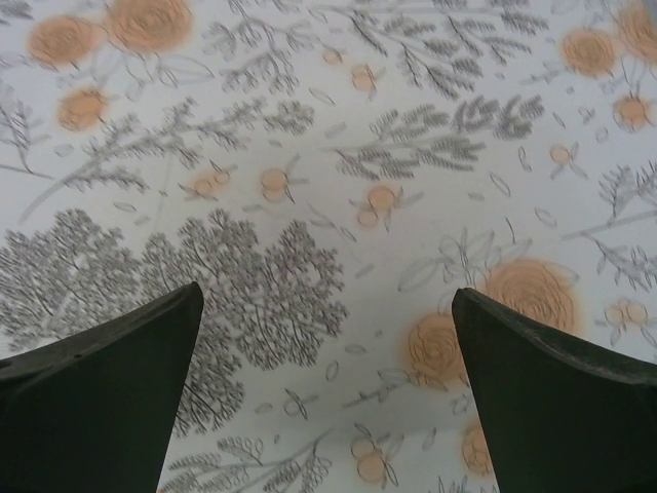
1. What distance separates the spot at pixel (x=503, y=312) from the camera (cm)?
Approx. 11 cm
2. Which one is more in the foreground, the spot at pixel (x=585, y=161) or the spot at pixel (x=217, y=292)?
The spot at pixel (x=217, y=292)
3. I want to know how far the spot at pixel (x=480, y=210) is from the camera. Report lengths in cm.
Approx. 18 cm
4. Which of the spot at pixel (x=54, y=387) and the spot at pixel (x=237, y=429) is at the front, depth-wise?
The spot at pixel (x=54, y=387)
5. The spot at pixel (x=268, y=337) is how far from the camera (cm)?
Approx. 16 cm
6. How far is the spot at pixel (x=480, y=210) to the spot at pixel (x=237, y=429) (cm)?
Approx. 14 cm
